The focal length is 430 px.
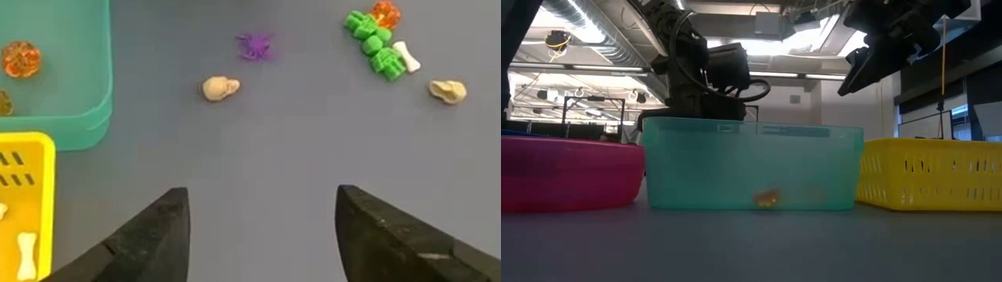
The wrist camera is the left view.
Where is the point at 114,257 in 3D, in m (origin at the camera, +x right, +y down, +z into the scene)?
(-0.022, 0.019, 0.067)

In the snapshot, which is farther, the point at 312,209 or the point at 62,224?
the point at 312,209

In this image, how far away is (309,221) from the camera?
10.51 inches

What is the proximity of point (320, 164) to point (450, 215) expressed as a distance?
0.092 metres

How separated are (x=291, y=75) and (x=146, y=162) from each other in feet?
0.384

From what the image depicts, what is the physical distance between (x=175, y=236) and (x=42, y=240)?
0.126 metres

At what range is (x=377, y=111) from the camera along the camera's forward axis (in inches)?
12.07

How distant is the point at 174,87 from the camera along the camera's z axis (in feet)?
0.923

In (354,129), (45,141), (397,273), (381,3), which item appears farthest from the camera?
(381,3)

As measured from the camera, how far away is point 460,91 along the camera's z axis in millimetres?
314

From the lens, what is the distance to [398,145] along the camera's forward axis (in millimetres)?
300

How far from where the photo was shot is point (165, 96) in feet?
0.911

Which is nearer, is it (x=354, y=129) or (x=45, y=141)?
(x=45, y=141)

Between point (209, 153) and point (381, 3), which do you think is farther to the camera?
point (381, 3)

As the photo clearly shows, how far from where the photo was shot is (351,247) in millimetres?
97

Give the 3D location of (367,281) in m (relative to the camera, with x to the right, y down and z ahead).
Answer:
(0.024, 0.029, 0.090)

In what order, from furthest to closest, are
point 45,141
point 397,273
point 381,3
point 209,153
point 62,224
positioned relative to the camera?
point 381,3 → point 209,153 → point 62,224 → point 45,141 → point 397,273

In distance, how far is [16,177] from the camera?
22.2 cm

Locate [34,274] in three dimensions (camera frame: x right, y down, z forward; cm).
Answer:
(-11.4, 7.1, 21.7)

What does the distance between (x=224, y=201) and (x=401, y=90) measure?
0.155 metres

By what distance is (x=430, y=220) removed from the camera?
0.932ft

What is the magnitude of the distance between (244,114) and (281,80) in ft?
0.123

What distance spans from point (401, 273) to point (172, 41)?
0.249 m
